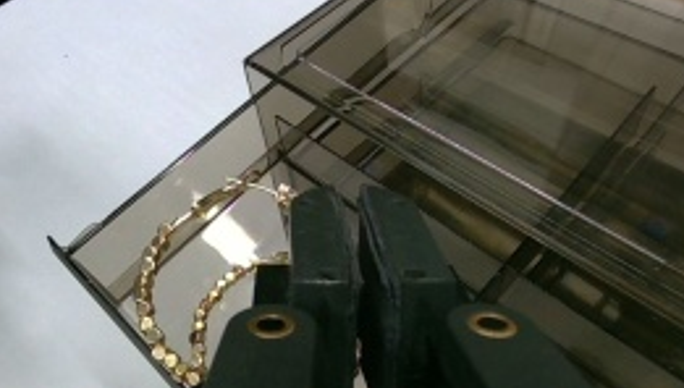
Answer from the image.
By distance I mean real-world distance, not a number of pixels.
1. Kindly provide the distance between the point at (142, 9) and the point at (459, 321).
approx. 33.6 centimeters
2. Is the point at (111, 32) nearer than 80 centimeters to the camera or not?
yes
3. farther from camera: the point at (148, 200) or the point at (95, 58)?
the point at (95, 58)
